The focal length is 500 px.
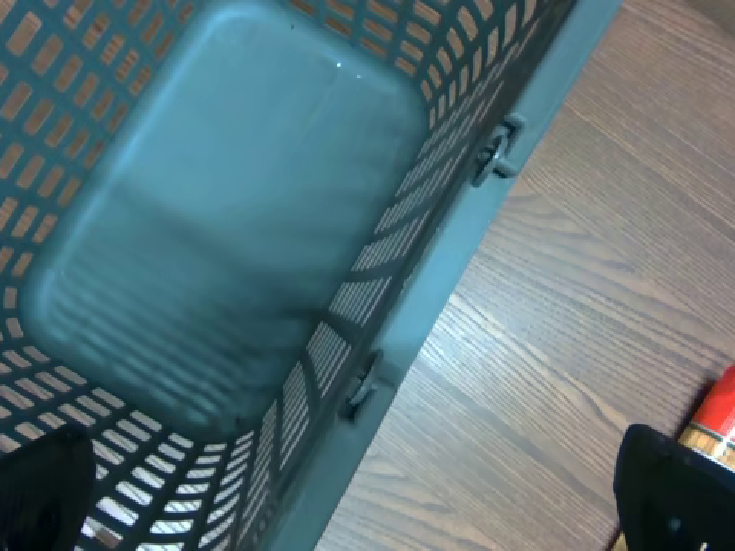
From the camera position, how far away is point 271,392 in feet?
1.373

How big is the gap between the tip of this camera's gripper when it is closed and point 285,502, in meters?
0.099

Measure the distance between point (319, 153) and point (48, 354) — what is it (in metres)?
0.287

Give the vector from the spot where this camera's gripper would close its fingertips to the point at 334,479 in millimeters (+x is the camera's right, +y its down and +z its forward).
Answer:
(-7, 39, 81)

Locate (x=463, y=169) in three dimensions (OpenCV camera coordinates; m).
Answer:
(0.039, -0.043, 0.204)

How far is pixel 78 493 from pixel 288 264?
1.160ft

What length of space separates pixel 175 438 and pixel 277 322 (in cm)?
12.4

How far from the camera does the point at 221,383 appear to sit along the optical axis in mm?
420

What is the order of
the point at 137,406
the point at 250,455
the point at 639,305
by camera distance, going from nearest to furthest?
the point at 250,455 < the point at 137,406 < the point at 639,305

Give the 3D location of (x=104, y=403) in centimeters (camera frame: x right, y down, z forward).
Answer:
(-20.8, 10.1, 38.2)

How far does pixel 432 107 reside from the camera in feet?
1.404

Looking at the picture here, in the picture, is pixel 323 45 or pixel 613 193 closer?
pixel 323 45

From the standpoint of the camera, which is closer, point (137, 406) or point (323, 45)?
point (137, 406)

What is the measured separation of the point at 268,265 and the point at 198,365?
0.343 feet

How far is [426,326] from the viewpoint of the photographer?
0.616ft

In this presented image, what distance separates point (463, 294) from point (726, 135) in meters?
0.310

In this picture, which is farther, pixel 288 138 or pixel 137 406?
pixel 288 138

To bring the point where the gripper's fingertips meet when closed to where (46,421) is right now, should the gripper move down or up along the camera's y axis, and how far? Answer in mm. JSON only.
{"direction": "down", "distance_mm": 64}

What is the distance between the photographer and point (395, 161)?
0.445 m

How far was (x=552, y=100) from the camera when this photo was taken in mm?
192

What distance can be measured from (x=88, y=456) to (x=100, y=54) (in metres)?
0.360

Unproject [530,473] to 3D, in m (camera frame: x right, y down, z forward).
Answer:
(0.149, 0.182, 0.460)

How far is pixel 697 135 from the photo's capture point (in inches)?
19.66

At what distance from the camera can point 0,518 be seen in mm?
67

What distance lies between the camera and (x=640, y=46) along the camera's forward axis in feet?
1.648

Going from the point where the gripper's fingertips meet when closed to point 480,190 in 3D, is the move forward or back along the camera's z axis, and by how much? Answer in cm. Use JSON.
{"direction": "forward", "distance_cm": 9.8}

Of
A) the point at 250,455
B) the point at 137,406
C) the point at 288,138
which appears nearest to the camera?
the point at 250,455
